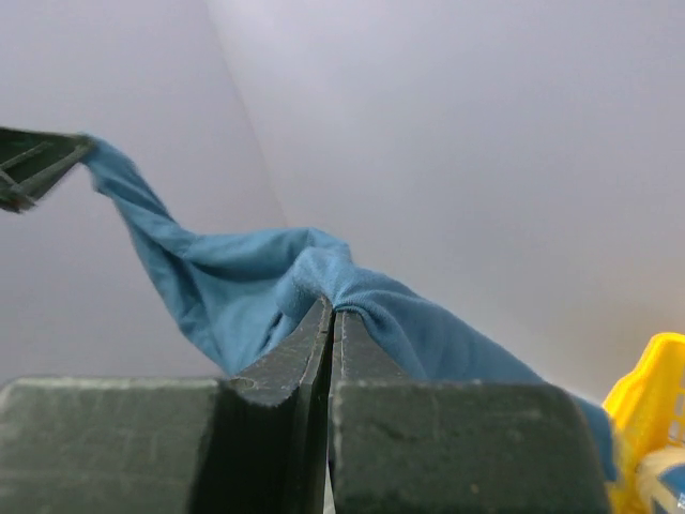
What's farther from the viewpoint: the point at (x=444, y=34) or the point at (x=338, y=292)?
point at (x=444, y=34)
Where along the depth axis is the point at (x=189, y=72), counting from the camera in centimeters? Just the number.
76.7
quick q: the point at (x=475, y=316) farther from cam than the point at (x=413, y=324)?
Yes
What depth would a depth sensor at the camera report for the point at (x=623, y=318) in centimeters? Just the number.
58.3
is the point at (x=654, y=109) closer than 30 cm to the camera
No
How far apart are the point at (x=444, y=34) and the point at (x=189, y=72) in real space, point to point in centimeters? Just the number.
48.1
